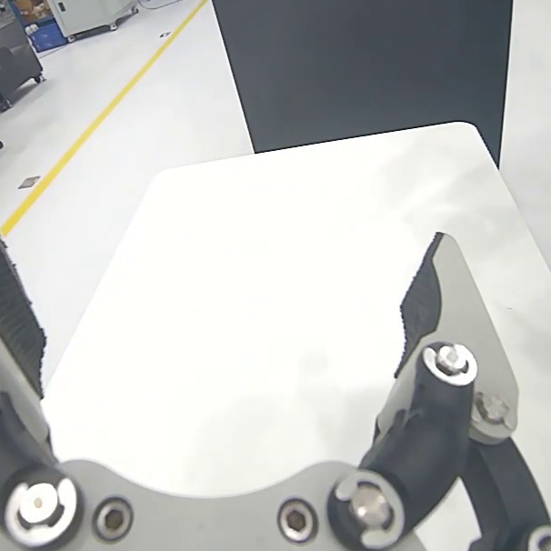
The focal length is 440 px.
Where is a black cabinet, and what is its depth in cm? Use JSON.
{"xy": [371, 30], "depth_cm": 112.7}
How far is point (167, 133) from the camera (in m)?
2.71
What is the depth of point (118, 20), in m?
5.99
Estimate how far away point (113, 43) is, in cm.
517.7
